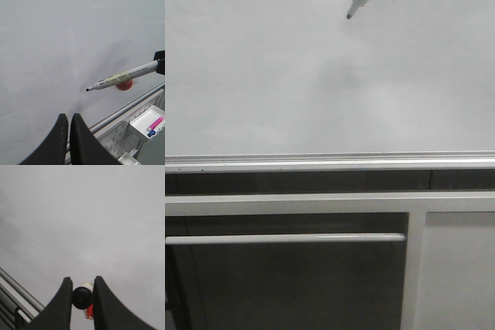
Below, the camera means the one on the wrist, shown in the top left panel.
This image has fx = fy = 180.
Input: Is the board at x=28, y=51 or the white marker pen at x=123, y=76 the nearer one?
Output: The board.
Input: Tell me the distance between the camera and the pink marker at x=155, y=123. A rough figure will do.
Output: 713 mm.
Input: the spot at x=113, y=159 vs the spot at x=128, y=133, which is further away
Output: The spot at x=128, y=133.
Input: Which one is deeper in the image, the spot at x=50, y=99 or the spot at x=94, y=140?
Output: The spot at x=50, y=99.
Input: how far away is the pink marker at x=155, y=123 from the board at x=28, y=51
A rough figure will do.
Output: 639 mm.
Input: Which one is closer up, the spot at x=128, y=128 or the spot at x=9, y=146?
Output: The spot at x=9, y=146.
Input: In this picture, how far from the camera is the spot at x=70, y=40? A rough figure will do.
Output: 260 mm.
